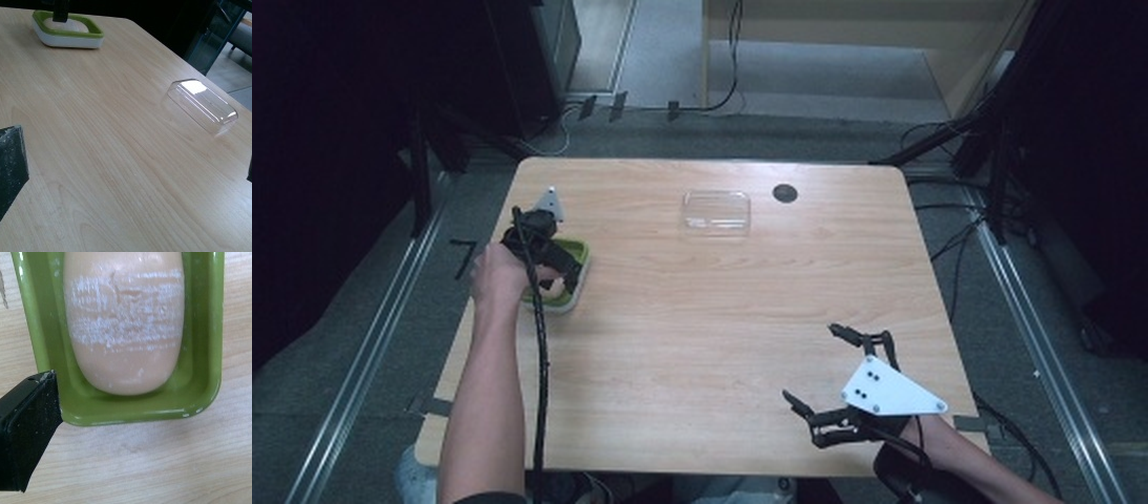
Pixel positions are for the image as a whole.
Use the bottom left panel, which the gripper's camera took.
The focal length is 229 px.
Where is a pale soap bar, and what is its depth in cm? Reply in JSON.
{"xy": [124, 319], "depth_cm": 10.5}
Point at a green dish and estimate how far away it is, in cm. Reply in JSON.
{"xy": [206, 346], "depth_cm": 11.6}
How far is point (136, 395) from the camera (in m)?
0.128
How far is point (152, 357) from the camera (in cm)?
11.1
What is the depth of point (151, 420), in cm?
12.4
